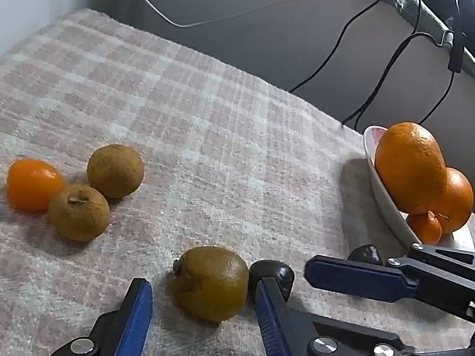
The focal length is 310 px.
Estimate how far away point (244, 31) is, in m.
0.397
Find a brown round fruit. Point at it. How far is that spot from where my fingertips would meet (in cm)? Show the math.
Where the fingertips would meet: at (205, 287), depth ≈ 13.1 cm
Brown round fruit: at (77, 211), depth ≈ 12.2 cm
Ahead = object depth − fingertip depth = 12.2 − 13.1 = -0.9 cm
Right of the fingertips ≈ -5.3 cm
Down from the fingertips ≈ -3.3 cm
Total distance = √(ahead² + right² + down²) = √((-0.9)² + (-5.3)² + (-3.3)²) = 6.3 cm
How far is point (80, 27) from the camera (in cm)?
23.9
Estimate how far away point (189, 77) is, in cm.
25.5
